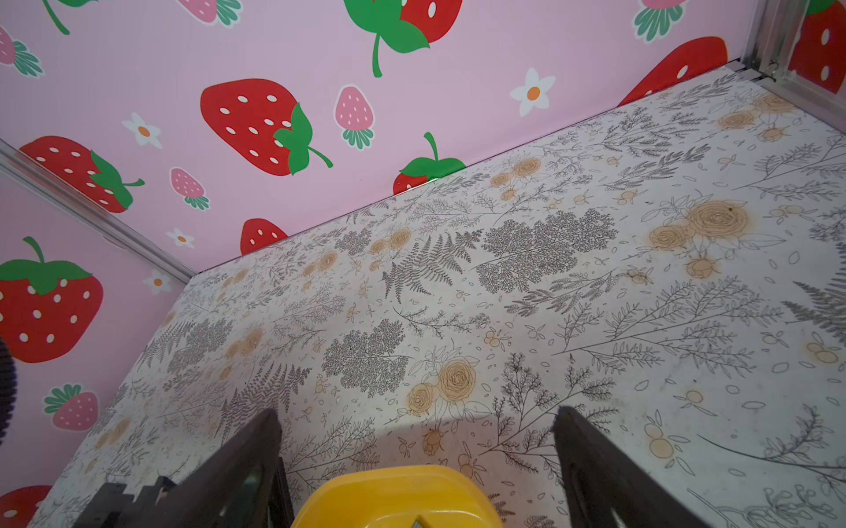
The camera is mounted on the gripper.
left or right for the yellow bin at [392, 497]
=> Left.
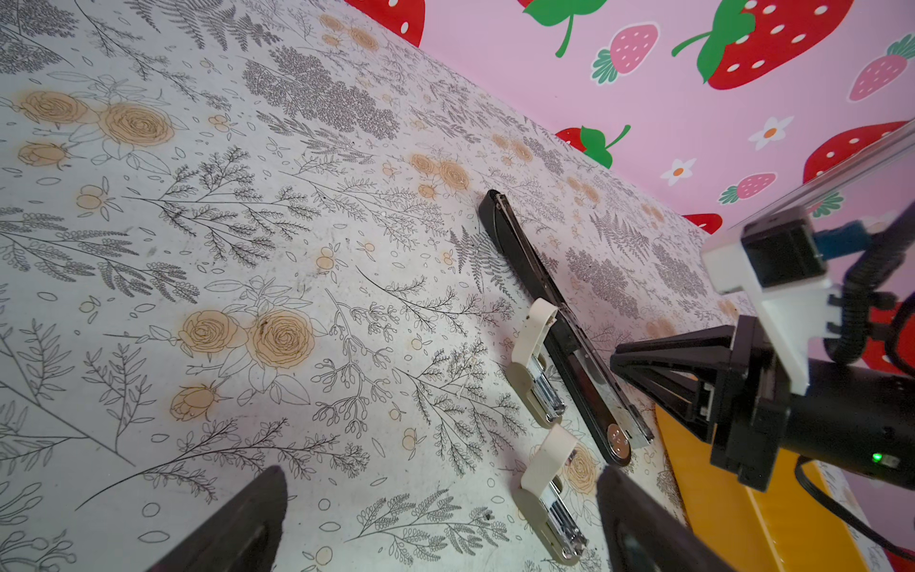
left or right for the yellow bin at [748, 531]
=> Right.
